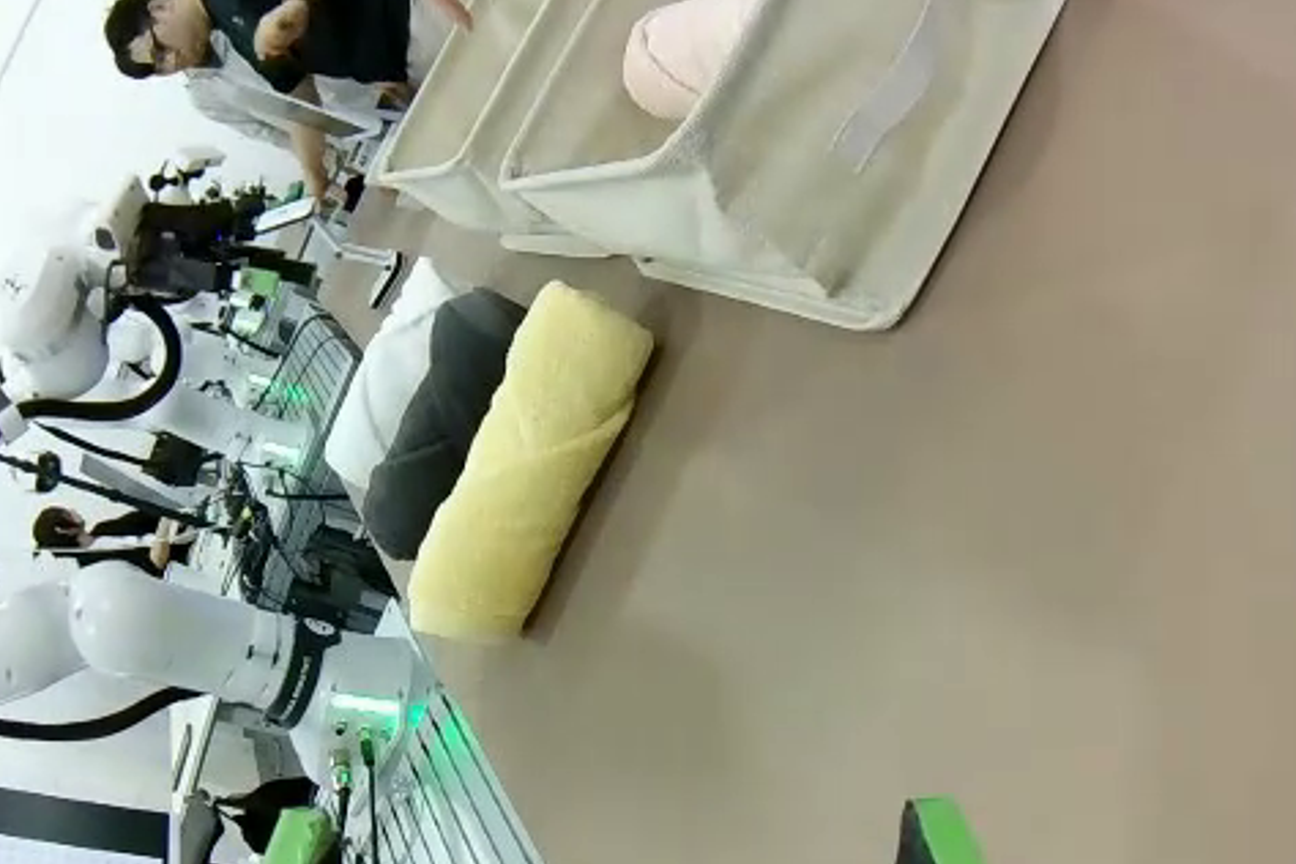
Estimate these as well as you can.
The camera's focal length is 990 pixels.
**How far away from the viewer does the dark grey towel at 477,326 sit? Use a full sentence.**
Measured from the camera, the dark grey towel at 477,326 is 27.0 in away.

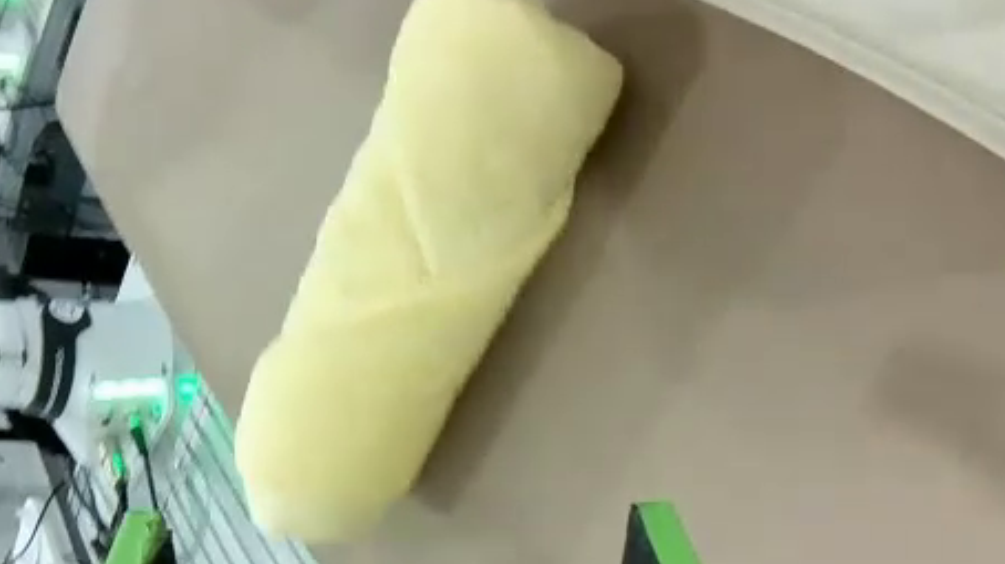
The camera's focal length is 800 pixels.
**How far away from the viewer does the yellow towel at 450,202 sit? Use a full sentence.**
Measured from the camera, the yellow towel at 450,202 is 10.3 in away.

